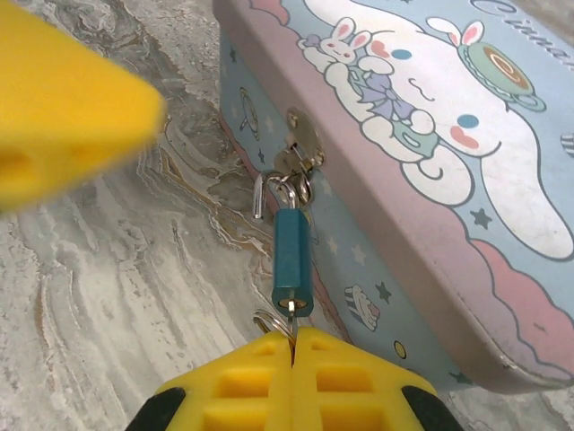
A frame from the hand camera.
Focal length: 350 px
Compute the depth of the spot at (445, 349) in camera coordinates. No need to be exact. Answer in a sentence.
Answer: The spot at (445, 349) lies at roughly 8cm from the camera.
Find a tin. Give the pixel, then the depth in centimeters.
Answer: (352, 253), 11cm
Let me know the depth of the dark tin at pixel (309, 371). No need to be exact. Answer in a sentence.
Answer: I can't find the dark tin in this picture.
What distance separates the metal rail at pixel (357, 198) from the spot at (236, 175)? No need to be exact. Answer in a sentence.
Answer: This image doesn't seem to have a metal rail in it.
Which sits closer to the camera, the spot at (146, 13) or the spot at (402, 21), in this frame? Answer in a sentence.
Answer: Comparing the spot at (146, 13) and the spot at (402, 21), the smaller distance from the camera belongs to the spot at (402, 21).
